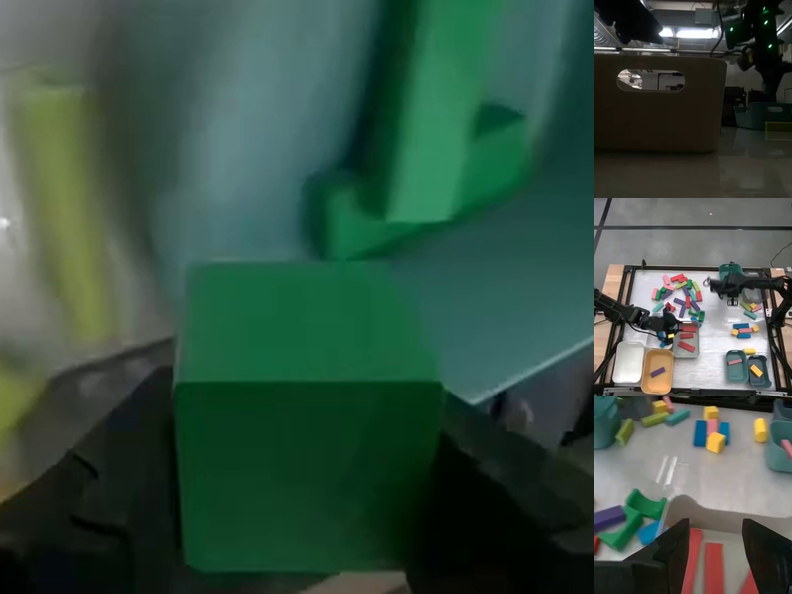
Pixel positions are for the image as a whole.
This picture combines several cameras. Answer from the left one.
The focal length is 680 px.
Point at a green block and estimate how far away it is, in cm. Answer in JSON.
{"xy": [307, 411], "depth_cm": 7.8}
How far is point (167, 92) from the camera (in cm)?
20.4
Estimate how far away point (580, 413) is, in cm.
268.9
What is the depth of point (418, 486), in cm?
8.0
